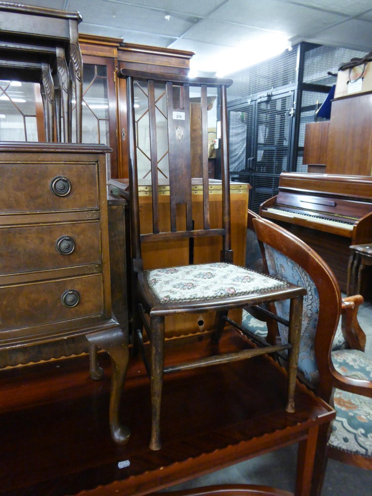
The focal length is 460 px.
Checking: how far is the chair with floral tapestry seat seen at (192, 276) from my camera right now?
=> 115.3 cm
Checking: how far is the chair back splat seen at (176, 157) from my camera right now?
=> 126.2 cm
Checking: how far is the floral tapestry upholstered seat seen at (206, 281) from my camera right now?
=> 111.3 cm
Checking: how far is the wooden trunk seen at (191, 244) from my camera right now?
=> 142.3 cm
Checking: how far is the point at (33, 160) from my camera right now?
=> 89.9 cm
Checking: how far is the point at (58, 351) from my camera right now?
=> 133.7 cm
